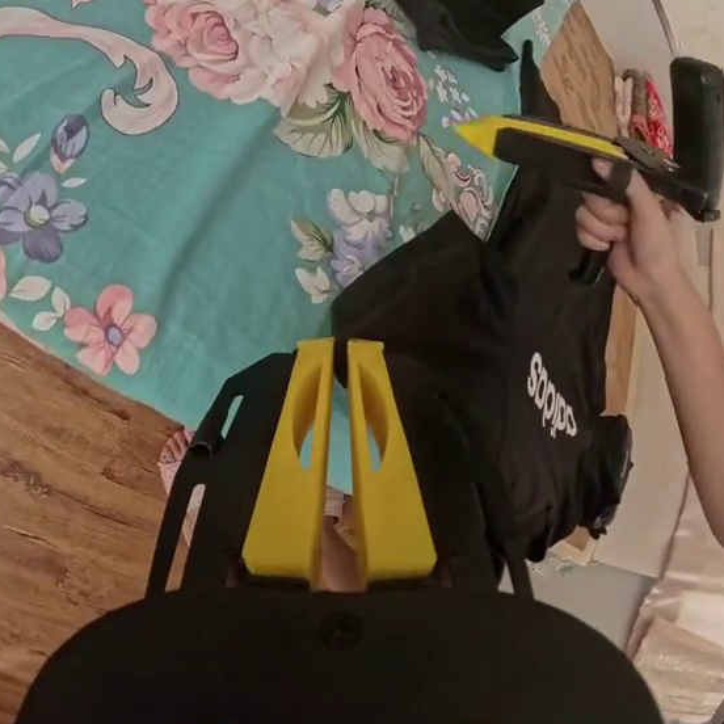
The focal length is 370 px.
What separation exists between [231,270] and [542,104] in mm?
620

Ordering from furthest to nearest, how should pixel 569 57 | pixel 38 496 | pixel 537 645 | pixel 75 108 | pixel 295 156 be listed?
pixel 569 57 → pixel 38 496 → pixel 295 156 → pixel 75 108 → pixel 537 645

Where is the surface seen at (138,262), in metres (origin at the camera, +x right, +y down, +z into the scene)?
(-0.110, -0.048, 0.158)

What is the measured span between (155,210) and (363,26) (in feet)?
0.84

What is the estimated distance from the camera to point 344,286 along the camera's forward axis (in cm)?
24.3

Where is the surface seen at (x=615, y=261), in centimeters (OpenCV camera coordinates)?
(19.8, -7.6, 24.3)

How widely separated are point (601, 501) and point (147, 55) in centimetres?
100.0

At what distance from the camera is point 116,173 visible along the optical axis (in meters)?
0.14

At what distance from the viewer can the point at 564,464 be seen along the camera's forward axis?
0.61 meters

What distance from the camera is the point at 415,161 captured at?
295 mm

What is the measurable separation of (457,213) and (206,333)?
26.4 centimetres

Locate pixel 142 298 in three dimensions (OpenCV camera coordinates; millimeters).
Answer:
(-109, -31, 162)

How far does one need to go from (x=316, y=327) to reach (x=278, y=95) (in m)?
0.15

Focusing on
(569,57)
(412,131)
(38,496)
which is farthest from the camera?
(569,57)

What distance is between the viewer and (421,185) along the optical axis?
0.30 metres

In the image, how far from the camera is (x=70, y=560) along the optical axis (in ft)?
1.81

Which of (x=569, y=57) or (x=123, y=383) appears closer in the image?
(x=123, y=383)

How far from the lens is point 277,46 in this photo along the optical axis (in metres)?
0.19

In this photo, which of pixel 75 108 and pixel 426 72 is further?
pixel 426 72

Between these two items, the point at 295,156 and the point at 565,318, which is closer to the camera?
the point at 295,156

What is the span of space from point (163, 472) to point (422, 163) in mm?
721

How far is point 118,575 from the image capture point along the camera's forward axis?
2.046 ft

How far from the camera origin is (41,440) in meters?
0.51
